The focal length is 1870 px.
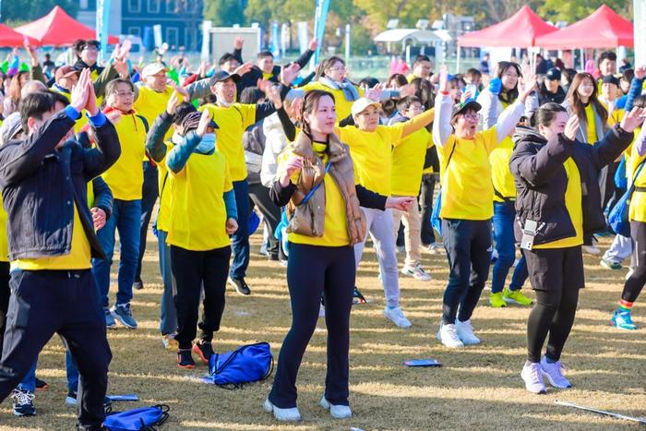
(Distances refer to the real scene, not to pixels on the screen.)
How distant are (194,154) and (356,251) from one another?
2962 millimetres

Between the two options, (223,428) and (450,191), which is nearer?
(223,428)

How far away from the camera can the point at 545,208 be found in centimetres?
1279

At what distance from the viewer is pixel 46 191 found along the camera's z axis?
9763mm

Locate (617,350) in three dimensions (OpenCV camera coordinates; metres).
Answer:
(2.42, 1.11, 15.39)

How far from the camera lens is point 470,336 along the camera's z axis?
15.8 metres

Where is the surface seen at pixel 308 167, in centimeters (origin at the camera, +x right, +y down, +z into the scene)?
(-9, -29, 1140)

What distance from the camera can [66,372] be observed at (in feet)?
41.0

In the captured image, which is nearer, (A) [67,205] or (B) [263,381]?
(A) [67,205]

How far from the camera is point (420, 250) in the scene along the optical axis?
917 inches

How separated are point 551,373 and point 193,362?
2691 millimetres

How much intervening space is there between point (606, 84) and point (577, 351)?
939cm

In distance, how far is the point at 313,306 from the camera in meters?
11.7

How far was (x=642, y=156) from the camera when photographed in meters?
15.8

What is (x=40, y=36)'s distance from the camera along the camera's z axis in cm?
5049

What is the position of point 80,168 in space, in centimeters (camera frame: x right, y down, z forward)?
(-132, -26, 1017)

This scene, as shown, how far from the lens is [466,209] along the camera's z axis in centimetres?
1525

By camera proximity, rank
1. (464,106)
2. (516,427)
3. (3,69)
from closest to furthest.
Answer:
(516,427)
(464,106)
(3,69)

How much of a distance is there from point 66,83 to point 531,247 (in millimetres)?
5528

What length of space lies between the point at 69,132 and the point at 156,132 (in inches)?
137

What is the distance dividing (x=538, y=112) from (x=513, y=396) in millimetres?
2009

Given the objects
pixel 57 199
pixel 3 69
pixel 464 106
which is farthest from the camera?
pixel 3 69
